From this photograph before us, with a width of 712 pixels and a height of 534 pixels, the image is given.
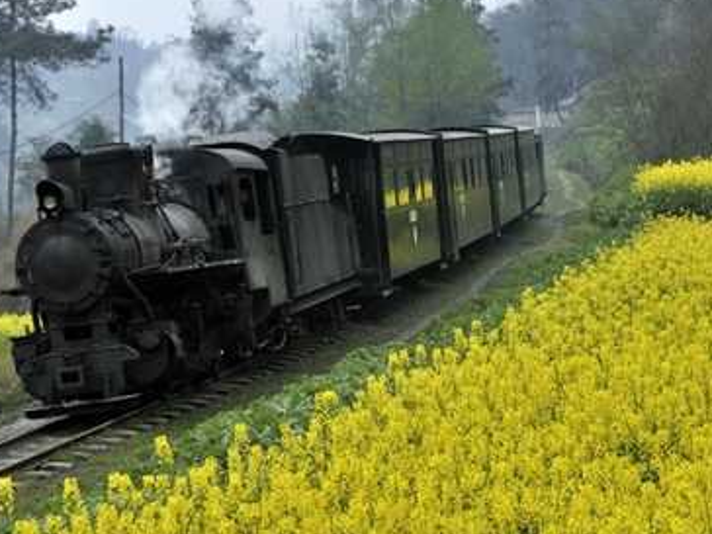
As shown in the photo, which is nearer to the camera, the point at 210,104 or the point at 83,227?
the point at 83,227

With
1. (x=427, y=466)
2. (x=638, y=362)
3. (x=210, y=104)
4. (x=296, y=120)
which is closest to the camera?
(x=427, y=466)

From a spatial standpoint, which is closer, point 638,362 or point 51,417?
point 638,362

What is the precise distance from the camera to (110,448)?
14265 millimetres

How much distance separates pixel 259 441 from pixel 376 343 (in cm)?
914

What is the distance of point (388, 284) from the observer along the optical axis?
2370 centimetres

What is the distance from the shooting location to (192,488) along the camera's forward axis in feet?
30.2

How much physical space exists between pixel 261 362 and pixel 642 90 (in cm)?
3682

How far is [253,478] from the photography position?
922 centimetres

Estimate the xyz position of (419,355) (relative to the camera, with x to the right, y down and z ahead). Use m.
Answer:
(0.71, 0.98, 14.25)

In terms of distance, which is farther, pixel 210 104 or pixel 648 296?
pixel 210 104

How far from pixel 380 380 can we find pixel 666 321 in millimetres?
4375

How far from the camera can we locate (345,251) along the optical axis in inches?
869

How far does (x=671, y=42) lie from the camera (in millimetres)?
58984

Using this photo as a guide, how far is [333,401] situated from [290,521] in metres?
4.58

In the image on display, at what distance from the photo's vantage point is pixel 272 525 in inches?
318

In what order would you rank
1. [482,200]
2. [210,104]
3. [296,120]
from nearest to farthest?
[482,200]
[210,104]
[296,120]

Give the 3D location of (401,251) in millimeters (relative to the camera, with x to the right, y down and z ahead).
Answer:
(878, -298, 24334)

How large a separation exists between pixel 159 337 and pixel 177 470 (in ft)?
15.8

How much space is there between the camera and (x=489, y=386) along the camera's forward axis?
11.6 metres

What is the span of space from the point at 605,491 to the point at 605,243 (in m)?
21.9

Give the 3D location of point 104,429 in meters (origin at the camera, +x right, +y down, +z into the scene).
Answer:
(-2.95, 1.91, 15.15)

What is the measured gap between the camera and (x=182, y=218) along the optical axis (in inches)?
681
